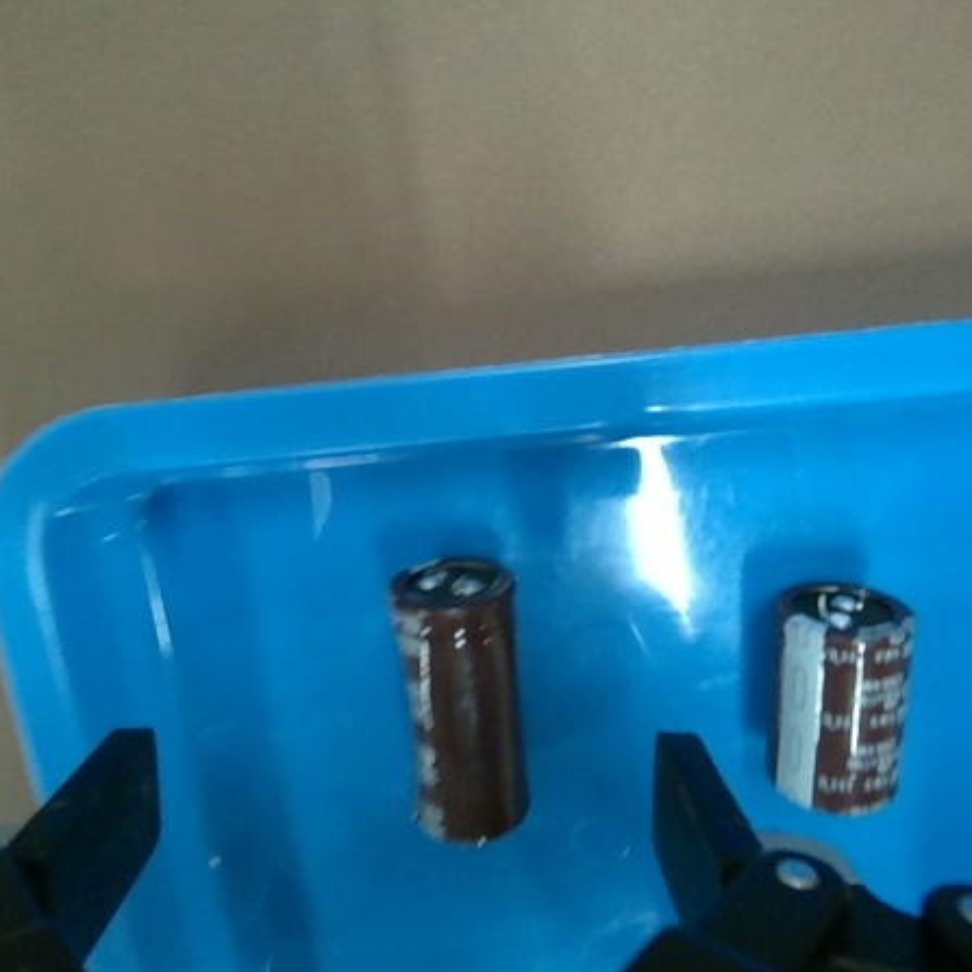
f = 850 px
Question: Width of the dark brown capacitor at (455, 614) please. Answer in millimetres. A rough figure will do.
Answer: Approx. 24 mm

Question: What length does the dark brown capacitor at (455, 614) have, in millimetres? A rough figure will do.
Answer: Approx. 66 mm

Question: How far from the camera would you say the dark brown capacitor at (455, 614) is, in millimetres? A rough figure will do.
Answer: Approx. 180 mm

